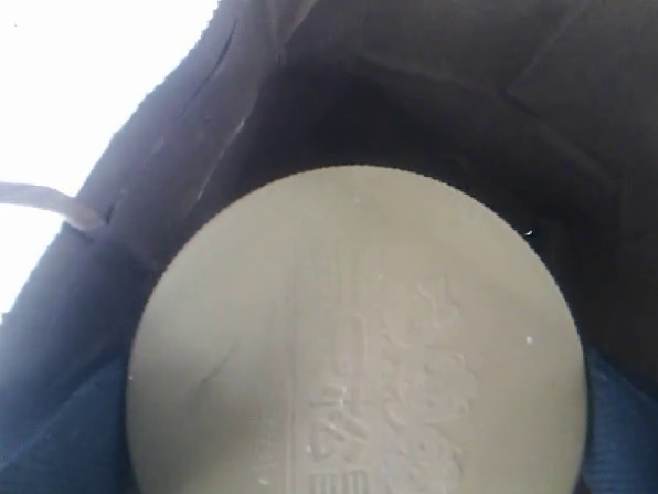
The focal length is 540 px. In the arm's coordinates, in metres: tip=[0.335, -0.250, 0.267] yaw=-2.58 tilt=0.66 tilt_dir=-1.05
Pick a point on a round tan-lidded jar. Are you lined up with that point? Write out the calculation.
Round tan-lidded jar: at (353, 354)
Going straight down, the gripper lands at: (359, 386)
Gap right in the picture ≈ -0.001 m
Gap up in the picture ≈ 0.006 m
Picture right, in the arm's axes = (cos(yaw), sin(yaw)) = (cos(-2.58), sin(-2.58)) = (-0.846, -0.533)
Picture up, in the arm's axes = (-sin(yaw), cos(yaw)) = (0.533, -0.846)
Move = gap right × picture right + gap up × picture up = -0.001 × (-0.846, -0.533) + 0.006 × (0.533, -0.846) = (0.004, -0.005) m
New position = tip + move = (0.335, -0.250) + (0.004, -0.005) = (0.339, -0.255) m
Distance to move = √(0.004² + (-0.005)²) = 0.006 m
Lined up (within 0.02 m)? 0.006 < 0.02, so yes
